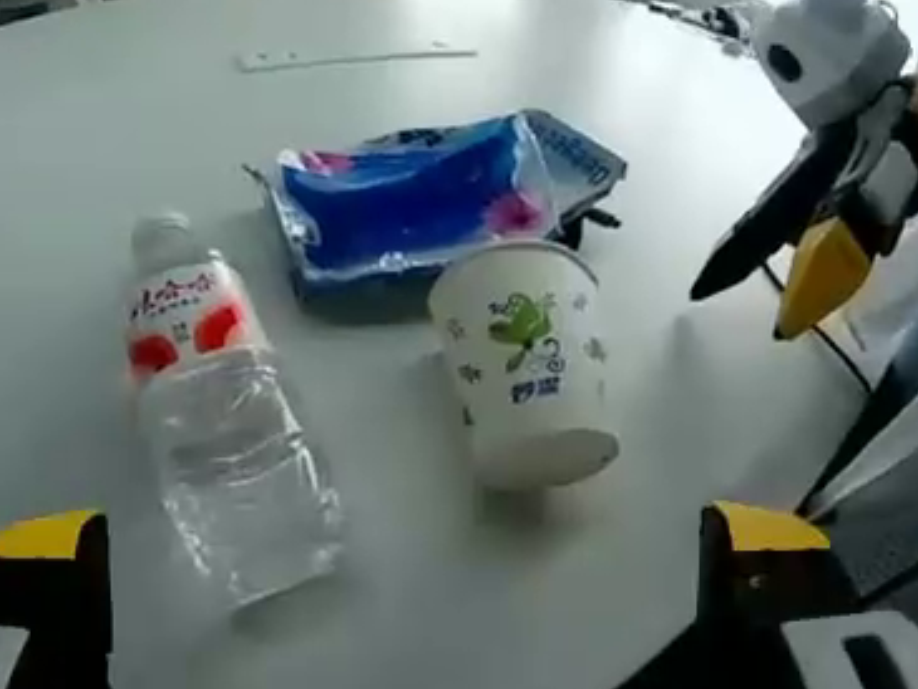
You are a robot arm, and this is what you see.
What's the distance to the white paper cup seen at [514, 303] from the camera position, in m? About 0.190 m.
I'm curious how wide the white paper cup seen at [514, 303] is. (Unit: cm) Roughly 5.8 cm.
